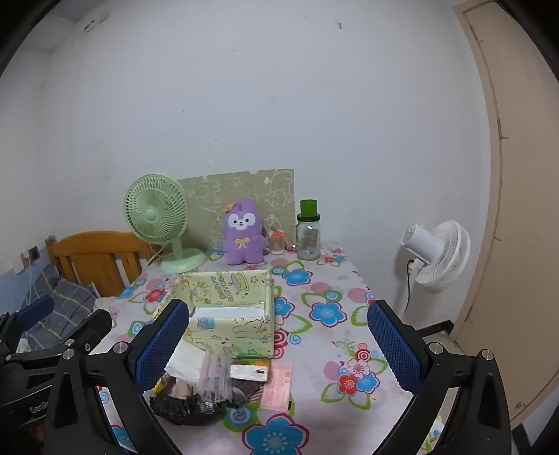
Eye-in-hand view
> If this photo were rotated 90 degrees counterclockwise, would the purple plush be above or below the white standing fan at <437, 256>?
below
> Which way must the camera pan, left or right, for the white tissue pack to arrive at the middle of the frame?
left
> If a cloth is pulled across the picture starting from the left edge, which gets covered first: the white standing fan at <437, 256> or the white tissue pack?
the white tissue pack
> Suppose the lens is sharp at the distance of the purple plush. Is the white tissue pack blurry from being in front of the focus or behind the focus?
in front of the focus
> With the gripper at the image centre, which of its sides is more likely to bump the crumpled black bag at <183, 410>, left or right?
left
> Cutting a taut straight cable from the camera to each object, which object, the purple plush or the white tissue pack, gets the shorter cable?
the white tissue pack
